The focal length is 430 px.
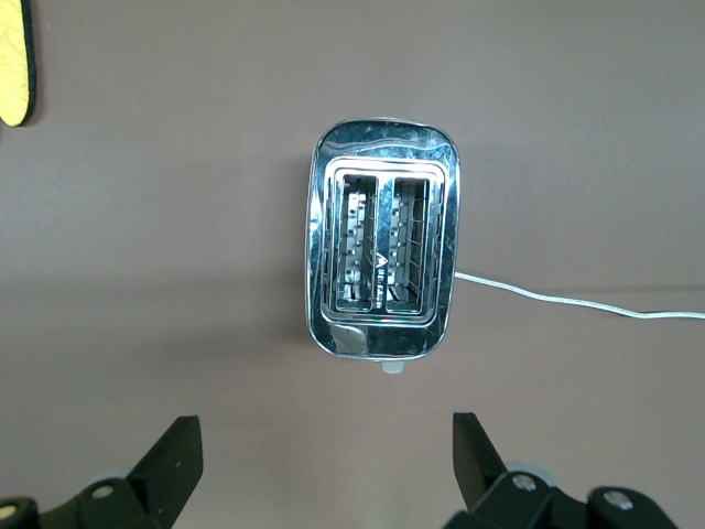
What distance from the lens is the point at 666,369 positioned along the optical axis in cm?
64.8

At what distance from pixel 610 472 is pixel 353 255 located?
565 mm

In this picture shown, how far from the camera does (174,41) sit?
22.35 inches

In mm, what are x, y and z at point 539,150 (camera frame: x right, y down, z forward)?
(260, -163, 598)

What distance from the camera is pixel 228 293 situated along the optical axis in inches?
24.31

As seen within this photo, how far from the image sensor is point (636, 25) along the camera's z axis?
1.894 ft

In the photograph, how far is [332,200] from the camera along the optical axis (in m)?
0.427

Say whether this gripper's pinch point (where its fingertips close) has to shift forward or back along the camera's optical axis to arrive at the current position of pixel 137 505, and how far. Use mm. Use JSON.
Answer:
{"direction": "back", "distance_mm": 61}

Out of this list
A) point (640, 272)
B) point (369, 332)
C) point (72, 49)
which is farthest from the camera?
point (640, 272)

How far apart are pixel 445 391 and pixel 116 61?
0.660 metres

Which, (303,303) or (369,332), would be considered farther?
(303,303)

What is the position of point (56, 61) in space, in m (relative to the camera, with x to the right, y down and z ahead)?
(-0.401, -0.276, 0.568)

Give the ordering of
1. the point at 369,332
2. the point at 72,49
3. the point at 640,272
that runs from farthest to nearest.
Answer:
the point at 640,272, the point at 72,49, the point at 369,332

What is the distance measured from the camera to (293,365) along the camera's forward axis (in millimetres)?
635

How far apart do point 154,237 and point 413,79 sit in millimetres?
424

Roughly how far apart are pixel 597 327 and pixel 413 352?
352 mm

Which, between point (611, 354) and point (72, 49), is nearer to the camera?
point (72, 49)

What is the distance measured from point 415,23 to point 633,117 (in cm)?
33.3

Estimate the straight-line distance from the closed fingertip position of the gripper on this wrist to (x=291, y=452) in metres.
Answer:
0.547

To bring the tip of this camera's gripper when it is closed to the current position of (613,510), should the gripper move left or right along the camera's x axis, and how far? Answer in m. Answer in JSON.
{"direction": "right", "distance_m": 0.067}

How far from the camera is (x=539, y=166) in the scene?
1.972ft

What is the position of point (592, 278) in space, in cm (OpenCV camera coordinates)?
(35.0, 1.8, 62.5)

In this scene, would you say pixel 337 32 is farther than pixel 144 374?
No

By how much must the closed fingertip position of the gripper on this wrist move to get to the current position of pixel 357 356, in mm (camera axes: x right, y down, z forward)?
(13, 37, 293)

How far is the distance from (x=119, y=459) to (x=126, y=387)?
11.8 centimetres

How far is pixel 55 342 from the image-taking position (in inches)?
24.49

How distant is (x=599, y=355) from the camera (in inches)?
25.30
